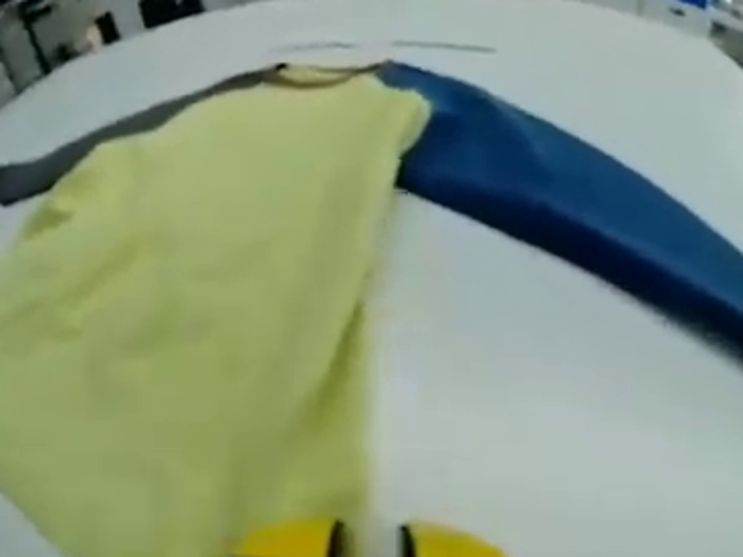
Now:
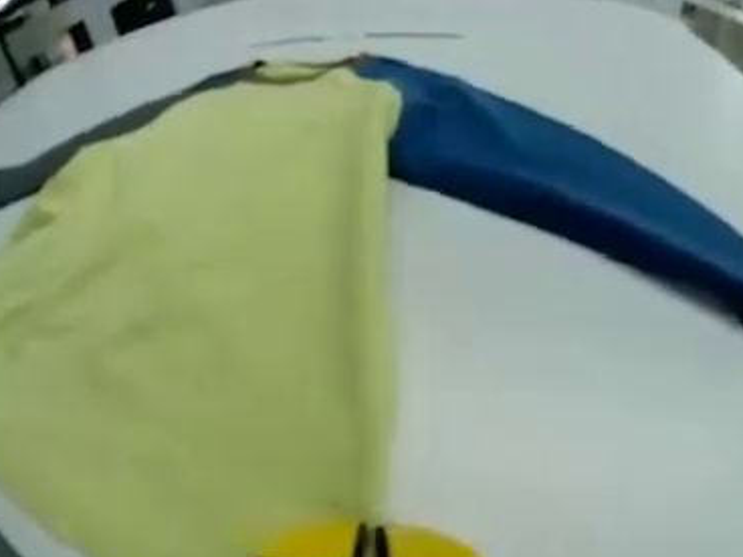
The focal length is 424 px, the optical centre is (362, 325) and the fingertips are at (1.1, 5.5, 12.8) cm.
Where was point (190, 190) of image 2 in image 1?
[206, 199]
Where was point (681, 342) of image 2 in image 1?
[689, 385]
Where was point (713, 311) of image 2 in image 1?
[724, 352]
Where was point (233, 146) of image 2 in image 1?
[252, 153]
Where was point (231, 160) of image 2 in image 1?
[249, 168]
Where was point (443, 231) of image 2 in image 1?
[450, 247]
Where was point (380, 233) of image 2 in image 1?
[386, 245]
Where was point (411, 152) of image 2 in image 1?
[425, 165]
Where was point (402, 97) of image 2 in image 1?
[429, 107]
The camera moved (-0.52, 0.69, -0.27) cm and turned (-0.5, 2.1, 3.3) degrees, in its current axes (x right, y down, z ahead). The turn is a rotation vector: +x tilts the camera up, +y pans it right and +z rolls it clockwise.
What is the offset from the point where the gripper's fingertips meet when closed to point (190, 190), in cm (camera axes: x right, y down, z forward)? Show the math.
Same point in image 1: (206, 199)
Lens distortion: too large to triangulate
Depth ≈ 24.9 cm
Right of the camera ≈ -11.1 cm
Down from the camera ≈ -8.8 cm
From the fingertips = (right, down, depth) − fingertips = (-11.1, -8.8, 24.9) − (1.1, 5.5, 12.8) = (-12.2, -14.3, 12.1) cm
Would closing now pinch that exact spot? no
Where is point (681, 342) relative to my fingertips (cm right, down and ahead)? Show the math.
Same point in image 1: (689, 385)
Lens distortion: too large to triangulate
Depth ≈ 14.4 cm
Right of the camera ≈ 13.7 cm
Down from the camera ≈ 0.7 cm
From the fingertips = (right, down, depth) − fingertips = (13.7, 0.7, 14.4) − (1.1, 5.5, 12.8) = (12.6, -4.8, 1.6) cm
Would closing now pinch that exact spot? no
